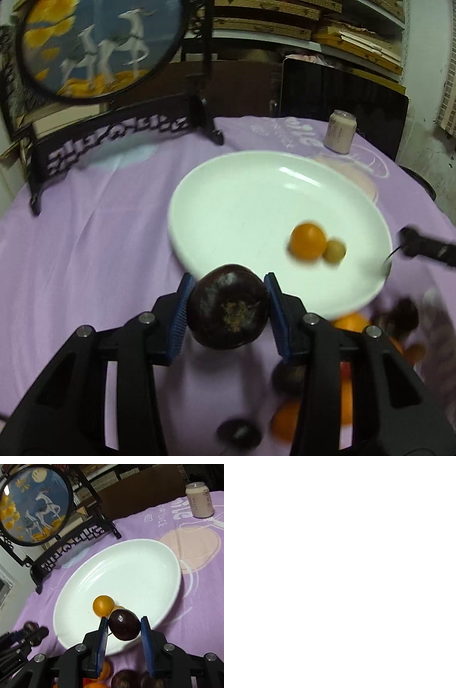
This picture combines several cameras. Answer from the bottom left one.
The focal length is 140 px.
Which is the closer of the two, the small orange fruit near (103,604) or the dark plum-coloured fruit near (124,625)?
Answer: The dark plum-coloured fruit
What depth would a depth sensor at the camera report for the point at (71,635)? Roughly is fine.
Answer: 9 inches
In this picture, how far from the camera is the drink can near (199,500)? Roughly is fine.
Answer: 10 inches
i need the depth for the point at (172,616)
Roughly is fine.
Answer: 7 inches
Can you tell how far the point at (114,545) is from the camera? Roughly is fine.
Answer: 13 inches
